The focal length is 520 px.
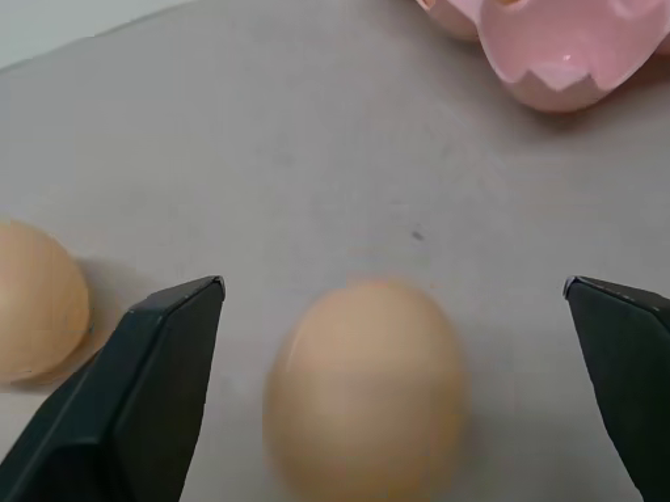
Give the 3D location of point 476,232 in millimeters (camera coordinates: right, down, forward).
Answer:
(44, -6, 161)

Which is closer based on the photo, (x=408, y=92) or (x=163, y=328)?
(x=163, y=328)

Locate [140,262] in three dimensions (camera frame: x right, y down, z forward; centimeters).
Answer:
(-6.4, 0.4, 17.0)

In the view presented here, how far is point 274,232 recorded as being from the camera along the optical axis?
0.564 ft

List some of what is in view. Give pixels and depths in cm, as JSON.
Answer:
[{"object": "carton", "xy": [568, 39], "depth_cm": 17.7}, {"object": "egg", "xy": [365, 396], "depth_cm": 9.4}]

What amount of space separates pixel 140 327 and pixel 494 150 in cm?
14.3

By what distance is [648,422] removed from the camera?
0.075 meters

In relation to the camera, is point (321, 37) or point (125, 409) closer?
point (125, 409)

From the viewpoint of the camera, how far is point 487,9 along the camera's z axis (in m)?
0.176

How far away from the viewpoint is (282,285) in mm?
158

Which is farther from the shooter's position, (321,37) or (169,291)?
(321,37)

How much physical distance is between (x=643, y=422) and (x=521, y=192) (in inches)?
4.08

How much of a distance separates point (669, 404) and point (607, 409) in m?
0.018

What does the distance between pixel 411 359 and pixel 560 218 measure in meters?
0.087

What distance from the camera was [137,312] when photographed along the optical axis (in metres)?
0.077

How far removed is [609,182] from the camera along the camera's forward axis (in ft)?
0.540

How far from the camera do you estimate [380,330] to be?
0.104 meters

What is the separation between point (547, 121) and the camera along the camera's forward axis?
0.185 metres
